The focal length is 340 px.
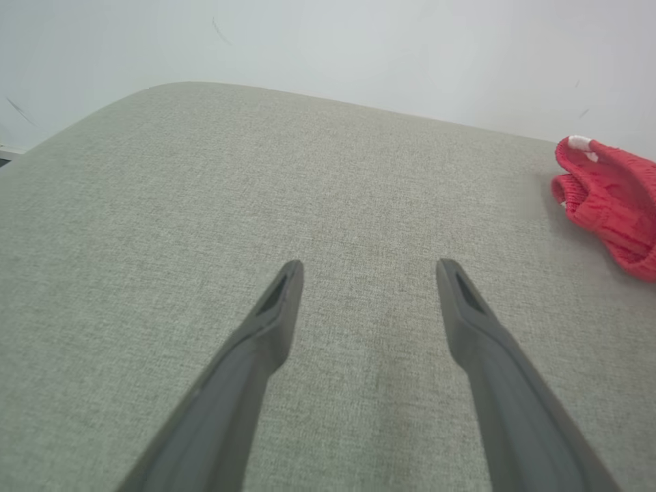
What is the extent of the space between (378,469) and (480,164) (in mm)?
253

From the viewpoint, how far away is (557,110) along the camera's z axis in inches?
18.84

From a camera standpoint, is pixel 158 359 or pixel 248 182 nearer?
pixel 158 359

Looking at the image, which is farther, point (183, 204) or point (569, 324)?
point (183, 204)

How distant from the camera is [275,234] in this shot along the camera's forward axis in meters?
0.21

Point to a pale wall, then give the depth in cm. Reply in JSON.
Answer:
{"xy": [406, 41], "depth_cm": 47.4}

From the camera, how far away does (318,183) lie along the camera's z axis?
24.6 cm

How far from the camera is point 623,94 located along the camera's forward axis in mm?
441

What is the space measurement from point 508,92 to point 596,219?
1.233ft

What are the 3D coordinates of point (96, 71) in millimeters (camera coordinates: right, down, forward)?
(-397, -301, 607)

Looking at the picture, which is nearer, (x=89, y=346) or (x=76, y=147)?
(x=89, y=346)

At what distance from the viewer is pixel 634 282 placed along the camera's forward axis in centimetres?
18.6

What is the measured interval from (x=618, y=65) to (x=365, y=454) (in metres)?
0.60

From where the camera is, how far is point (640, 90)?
432 mm

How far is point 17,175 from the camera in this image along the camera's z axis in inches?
10.34

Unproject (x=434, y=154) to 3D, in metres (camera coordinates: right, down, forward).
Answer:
(0.096, -0.082, 0.291)

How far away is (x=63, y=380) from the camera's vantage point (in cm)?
15.1

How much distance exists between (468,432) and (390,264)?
9.5cm
